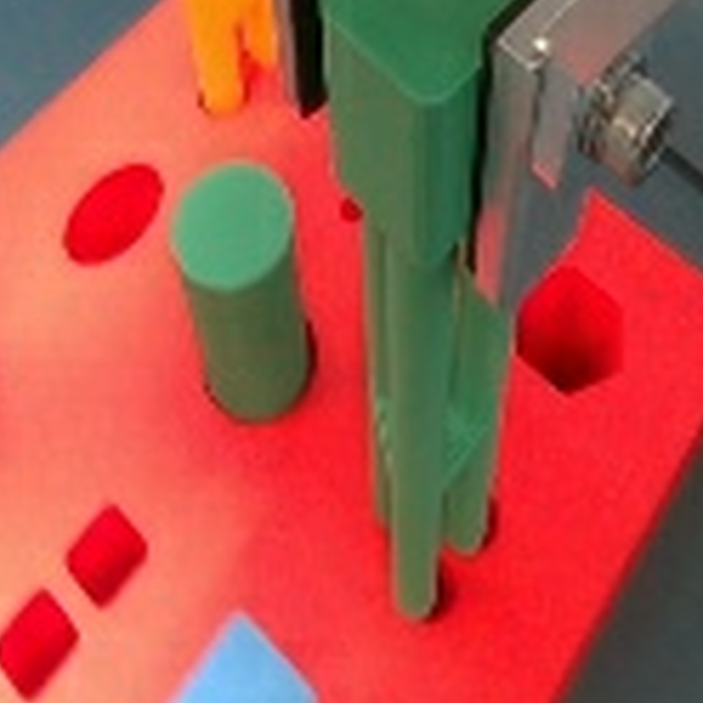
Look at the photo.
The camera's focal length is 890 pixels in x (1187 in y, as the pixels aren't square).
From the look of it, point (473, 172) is 0.130 m from the camera.
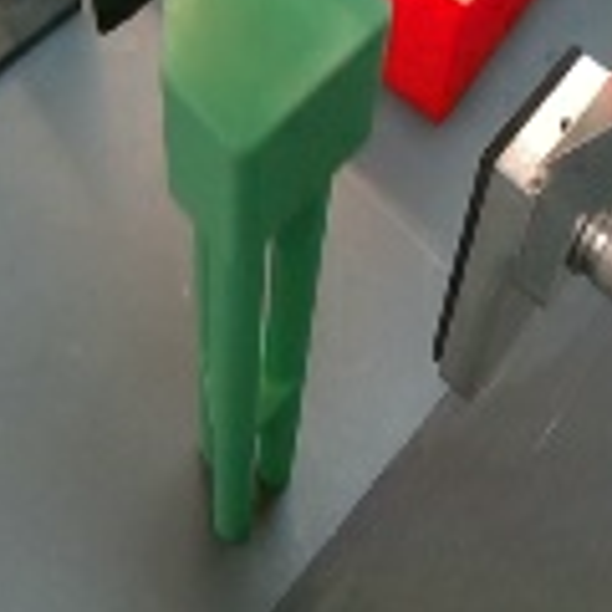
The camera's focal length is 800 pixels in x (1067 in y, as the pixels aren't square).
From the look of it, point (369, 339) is 0.292 m from the camera.
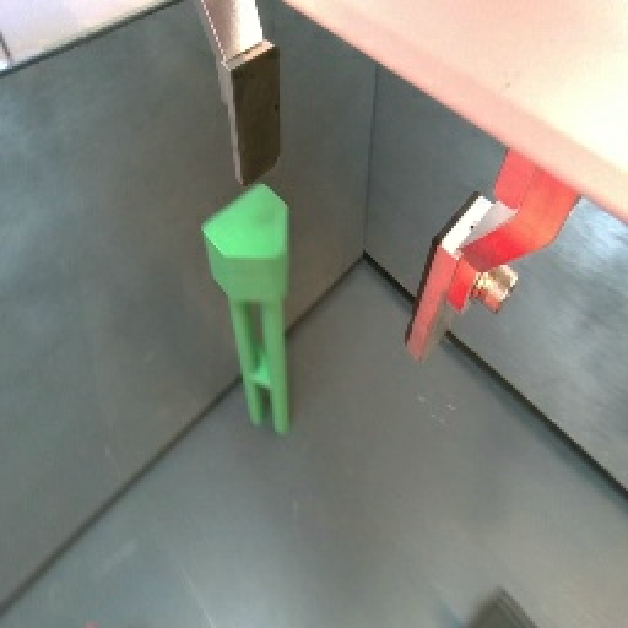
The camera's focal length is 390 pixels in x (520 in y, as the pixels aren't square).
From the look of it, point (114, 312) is 0.265 m from the camera.
